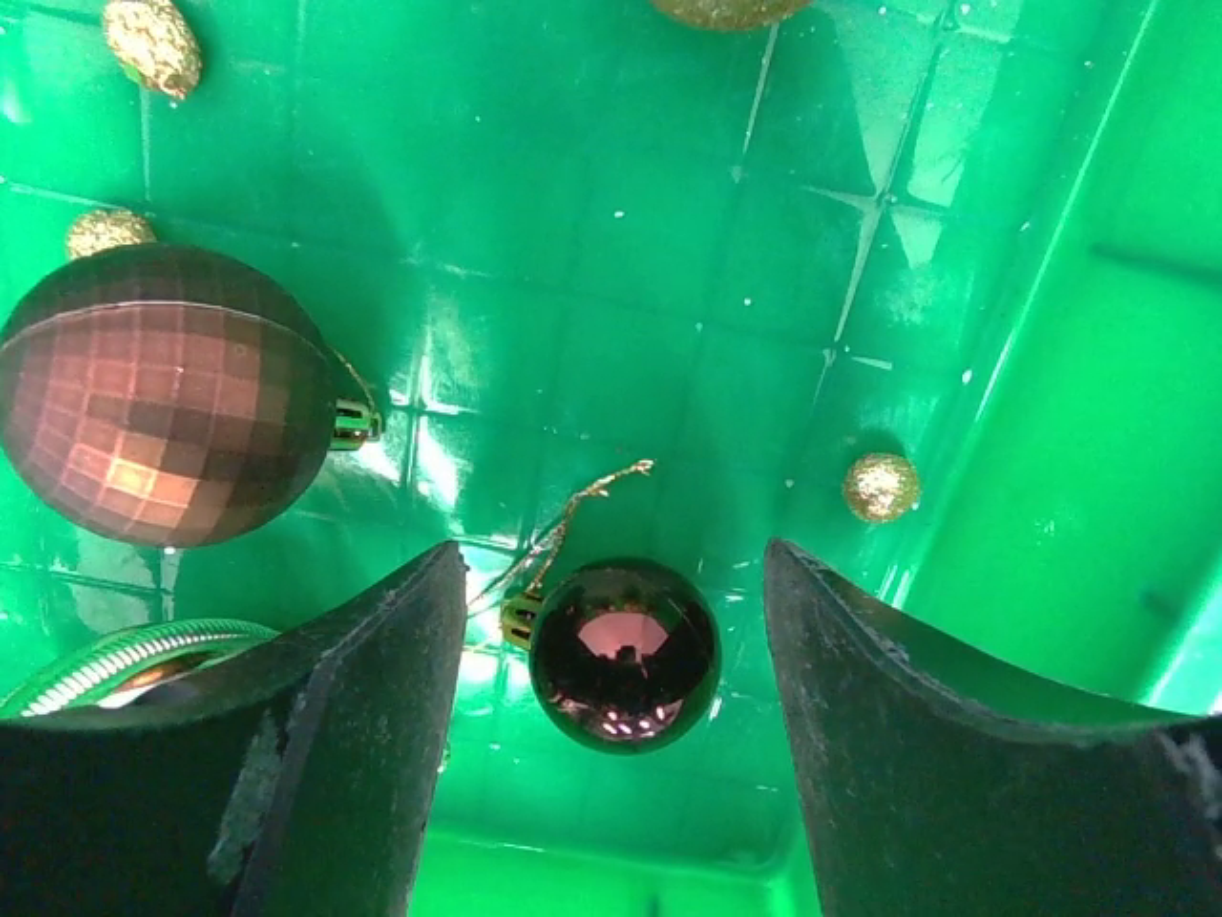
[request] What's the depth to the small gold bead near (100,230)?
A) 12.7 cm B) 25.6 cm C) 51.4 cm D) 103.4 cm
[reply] A
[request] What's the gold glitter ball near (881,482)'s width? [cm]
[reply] 1.4 cm
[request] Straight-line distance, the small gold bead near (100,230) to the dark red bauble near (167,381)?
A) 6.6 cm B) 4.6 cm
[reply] B
